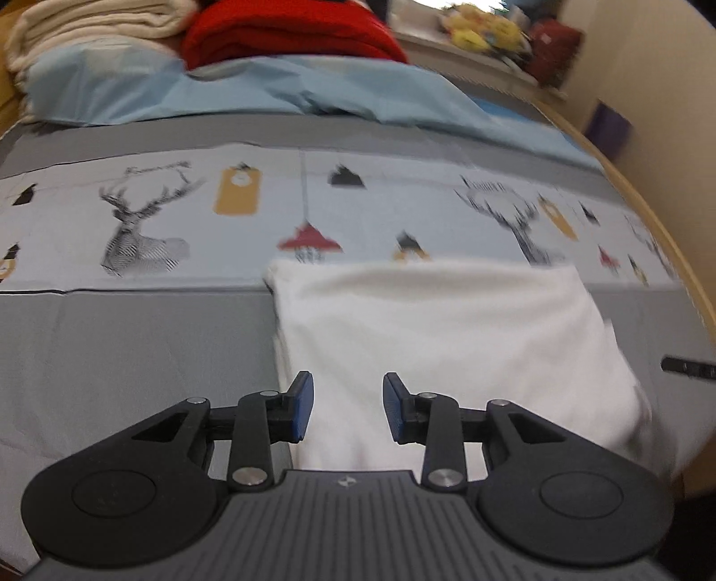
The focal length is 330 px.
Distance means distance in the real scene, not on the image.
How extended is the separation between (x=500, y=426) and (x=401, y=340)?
266 mm

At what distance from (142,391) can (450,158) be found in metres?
0.671

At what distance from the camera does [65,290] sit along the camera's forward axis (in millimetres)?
302

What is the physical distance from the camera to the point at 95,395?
0.248m

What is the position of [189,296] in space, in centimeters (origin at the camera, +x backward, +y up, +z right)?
(-33.6, 0.3, -17.6)

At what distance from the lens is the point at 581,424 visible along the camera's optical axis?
0.314 metres

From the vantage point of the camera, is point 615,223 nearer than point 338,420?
No

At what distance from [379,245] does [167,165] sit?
381mm

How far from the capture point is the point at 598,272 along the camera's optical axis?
0.511 metres

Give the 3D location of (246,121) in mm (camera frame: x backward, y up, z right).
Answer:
(-589, 365, -212)

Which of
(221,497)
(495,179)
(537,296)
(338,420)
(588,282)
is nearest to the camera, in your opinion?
(221,497)

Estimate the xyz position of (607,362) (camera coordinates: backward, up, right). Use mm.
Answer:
(-364, -89, 367)

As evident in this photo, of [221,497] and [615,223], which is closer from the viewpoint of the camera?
[221,497]

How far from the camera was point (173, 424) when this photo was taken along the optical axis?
0.269 feet

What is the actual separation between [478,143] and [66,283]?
34.51 inches

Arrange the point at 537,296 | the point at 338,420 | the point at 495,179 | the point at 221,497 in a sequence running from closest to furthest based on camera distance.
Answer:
the point at 221,497
the point at 338,420
the point at 537,296
the point at 495,179

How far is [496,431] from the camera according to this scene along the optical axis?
0.081m

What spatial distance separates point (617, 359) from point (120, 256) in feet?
2.278

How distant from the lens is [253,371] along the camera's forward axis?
30.2cm

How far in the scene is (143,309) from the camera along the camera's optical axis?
12.40 inches

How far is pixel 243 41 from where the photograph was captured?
0.557m

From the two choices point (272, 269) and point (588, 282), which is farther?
point (588, 282)

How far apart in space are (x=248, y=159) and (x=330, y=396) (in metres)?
0.413
